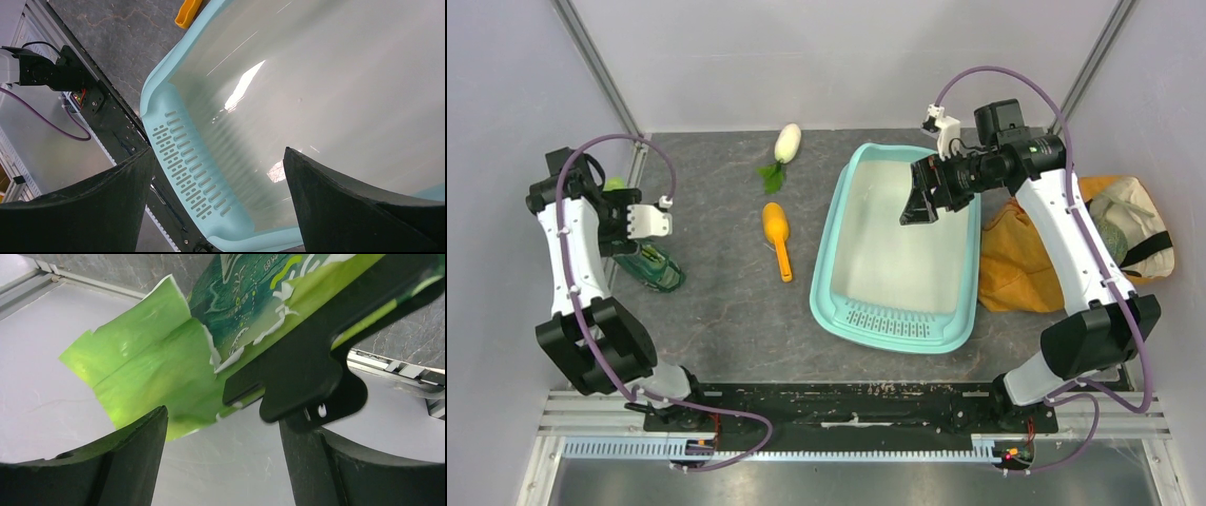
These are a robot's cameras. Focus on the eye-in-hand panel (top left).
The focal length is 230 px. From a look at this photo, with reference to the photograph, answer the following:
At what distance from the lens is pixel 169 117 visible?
0.356 meters

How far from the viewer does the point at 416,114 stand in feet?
1.008

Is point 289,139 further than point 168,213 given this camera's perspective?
No

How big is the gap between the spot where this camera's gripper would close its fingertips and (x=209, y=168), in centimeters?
20.5

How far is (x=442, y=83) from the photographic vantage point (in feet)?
0.959

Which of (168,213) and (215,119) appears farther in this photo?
(168,213)

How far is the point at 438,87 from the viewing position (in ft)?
0.967

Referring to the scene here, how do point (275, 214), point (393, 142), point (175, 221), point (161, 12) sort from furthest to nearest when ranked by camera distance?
1. point (175, 221)
2. point (161, 12)
3. point (275, 214)
4. point (393, 142)

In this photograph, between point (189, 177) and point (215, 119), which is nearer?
point (189, 177)

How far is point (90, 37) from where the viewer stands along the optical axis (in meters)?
0.558

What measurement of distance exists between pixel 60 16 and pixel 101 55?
186 mm

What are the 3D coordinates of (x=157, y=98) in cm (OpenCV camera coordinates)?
(-10.0, -4.3, 35.2)

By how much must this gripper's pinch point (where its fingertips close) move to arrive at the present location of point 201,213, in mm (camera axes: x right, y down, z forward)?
(-29, 116, 195)

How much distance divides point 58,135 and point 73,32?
0.292 metres

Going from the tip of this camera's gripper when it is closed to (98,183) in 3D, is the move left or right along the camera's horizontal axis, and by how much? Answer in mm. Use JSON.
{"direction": "left", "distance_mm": 47}

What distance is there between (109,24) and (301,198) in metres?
0.581

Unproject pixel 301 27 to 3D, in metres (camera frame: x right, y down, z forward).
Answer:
(0.126, -0.156, 0.352)

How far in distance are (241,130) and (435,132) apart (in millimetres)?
277

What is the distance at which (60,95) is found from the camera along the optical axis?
0.629m

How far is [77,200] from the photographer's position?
7.1cm

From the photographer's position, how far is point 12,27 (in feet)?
2.218

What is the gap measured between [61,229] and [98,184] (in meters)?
0.026

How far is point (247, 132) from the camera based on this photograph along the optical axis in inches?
16.23

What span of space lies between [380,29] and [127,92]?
49.3 cm

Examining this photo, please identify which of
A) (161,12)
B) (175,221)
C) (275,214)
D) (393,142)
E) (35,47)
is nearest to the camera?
(393,142)

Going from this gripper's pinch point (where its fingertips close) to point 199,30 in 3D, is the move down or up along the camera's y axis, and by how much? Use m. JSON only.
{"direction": "up", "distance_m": 0.136}

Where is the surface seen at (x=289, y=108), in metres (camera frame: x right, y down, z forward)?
(0.114, -0.030, 0.377)
